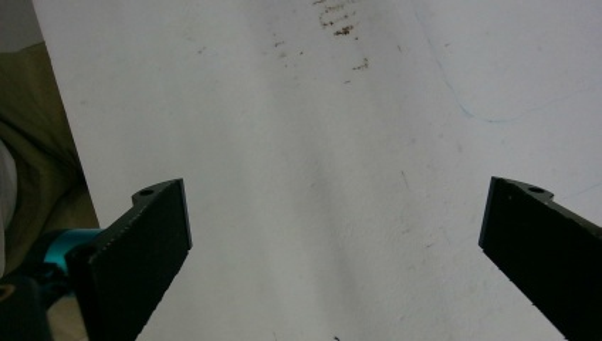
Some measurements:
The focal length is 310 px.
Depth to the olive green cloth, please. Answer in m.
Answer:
0.358 m
